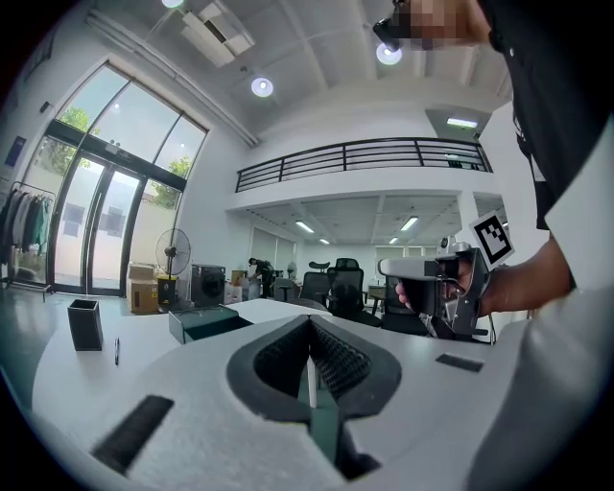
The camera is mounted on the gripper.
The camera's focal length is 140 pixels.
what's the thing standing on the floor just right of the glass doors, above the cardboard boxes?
a standing fan
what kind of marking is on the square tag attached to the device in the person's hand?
it has a black and white blocky pattern, like a fiducial marker.
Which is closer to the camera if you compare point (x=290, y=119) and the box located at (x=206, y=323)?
the box located at (x=206, y=323)
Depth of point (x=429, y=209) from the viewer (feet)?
10.9 feet
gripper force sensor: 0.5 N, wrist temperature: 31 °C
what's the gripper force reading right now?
0.5 N
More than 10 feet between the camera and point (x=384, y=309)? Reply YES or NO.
NO
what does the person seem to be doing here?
using hand-held grippers at a table, maybe to handle the desk items
